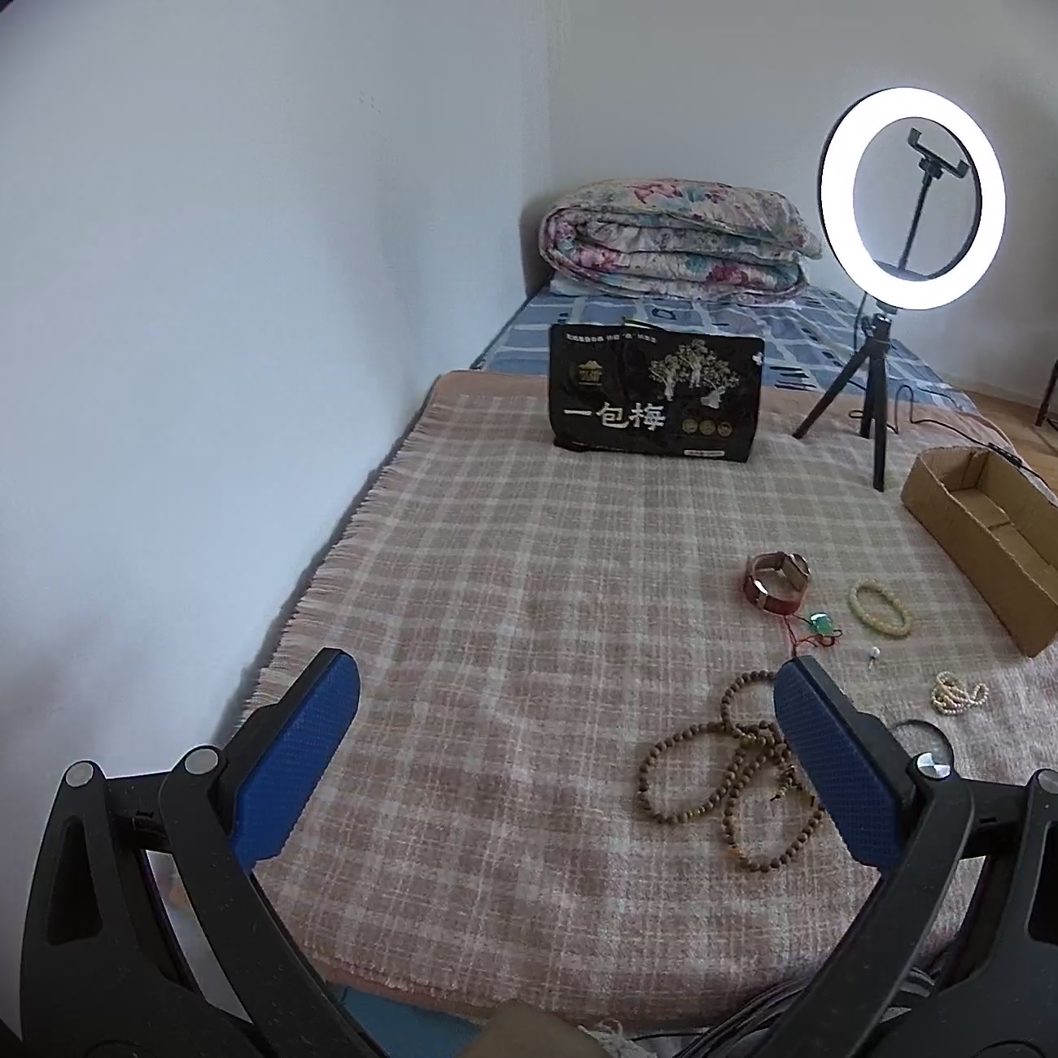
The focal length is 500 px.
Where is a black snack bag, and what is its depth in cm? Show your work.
Location: (634, 387)
Edge pixels: (548, 382), (759, 396)
Size in pixels = √((759 − 548)² + (396 − 382)²) = 211 px
Actual size ≈ 23.3 cm
Distance from the camera = focal length × actual size / size in pixels = 500 × 23.3 / 211 = 55.2 cm
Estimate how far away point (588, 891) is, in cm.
22.2
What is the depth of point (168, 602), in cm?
26.0
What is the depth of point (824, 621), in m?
0.362
